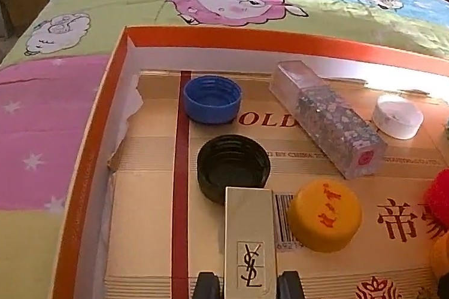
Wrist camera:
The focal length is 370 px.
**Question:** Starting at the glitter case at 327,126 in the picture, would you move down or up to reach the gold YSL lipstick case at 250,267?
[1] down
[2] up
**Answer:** 1

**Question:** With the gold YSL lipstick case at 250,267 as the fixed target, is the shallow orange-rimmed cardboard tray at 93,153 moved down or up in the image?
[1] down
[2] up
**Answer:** 1

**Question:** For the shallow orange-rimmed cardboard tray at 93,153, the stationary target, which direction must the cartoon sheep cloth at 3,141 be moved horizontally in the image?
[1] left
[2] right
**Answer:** 2

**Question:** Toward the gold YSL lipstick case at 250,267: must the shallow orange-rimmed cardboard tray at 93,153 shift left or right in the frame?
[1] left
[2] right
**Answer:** 2

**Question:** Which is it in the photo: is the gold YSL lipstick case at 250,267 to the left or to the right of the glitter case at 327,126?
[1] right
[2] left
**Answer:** 2

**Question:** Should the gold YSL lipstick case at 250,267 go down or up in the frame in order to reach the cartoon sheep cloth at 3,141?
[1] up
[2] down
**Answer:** 1

